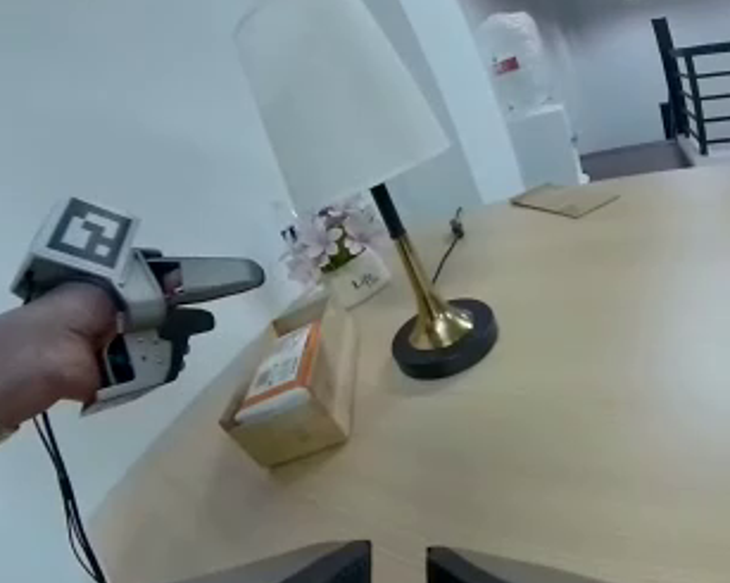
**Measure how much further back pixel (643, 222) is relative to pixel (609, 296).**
About 4.0 inches.

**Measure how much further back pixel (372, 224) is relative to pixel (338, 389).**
About 8.4 inches.

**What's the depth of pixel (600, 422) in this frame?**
About 8.9 inches.

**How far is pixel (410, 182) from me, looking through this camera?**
About 47.2 inches.

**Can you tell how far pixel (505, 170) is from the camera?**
About 53.8 inches.

